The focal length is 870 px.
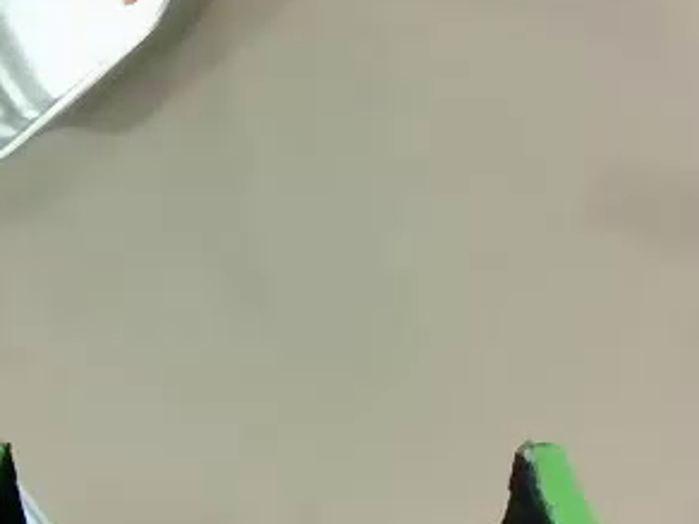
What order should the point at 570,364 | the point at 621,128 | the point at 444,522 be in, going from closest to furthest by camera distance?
1. the point at 621,128
2. the point at 570,364
3. the point at 444,522

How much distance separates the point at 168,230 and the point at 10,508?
0.776 ft

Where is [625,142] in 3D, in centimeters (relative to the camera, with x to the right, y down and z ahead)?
(10.2, -4.4, 30.7)

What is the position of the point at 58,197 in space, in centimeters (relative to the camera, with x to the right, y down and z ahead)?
(-12.5, -2.8, 35.9)

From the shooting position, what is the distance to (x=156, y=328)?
14.35 inches

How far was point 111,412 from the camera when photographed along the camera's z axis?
1.245 ft

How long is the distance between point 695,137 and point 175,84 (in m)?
0.20

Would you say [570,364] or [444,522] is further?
[444,522]

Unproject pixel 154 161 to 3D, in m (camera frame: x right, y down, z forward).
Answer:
(-0.079, -0.041, 0.346)

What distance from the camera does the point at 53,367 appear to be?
38.0 centimetres

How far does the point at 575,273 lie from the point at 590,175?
0.04m

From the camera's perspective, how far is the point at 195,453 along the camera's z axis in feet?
1.23

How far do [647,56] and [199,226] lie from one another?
0.614 feet

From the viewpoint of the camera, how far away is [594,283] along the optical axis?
12.69 inches

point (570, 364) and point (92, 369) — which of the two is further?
point (92, 369)

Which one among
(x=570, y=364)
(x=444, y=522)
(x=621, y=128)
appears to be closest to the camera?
(x=621, y=128)

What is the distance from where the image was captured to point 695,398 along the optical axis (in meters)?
0.33

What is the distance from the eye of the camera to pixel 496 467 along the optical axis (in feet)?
1.15

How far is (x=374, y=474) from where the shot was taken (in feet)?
1.18

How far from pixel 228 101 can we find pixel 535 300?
0.465 ft

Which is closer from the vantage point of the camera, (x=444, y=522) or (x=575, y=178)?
(x=575, y=178)

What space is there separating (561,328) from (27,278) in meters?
0.23

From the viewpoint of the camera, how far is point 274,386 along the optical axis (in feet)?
1.18
